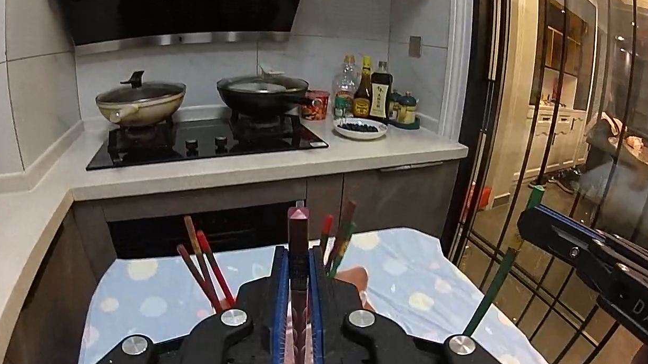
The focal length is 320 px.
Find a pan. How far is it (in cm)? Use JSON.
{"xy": [266, 95], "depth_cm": 100.4}
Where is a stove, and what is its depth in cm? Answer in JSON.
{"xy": [169, 141], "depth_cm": 101.6}
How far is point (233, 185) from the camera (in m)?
0.869
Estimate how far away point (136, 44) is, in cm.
109.3
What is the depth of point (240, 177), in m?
0.863
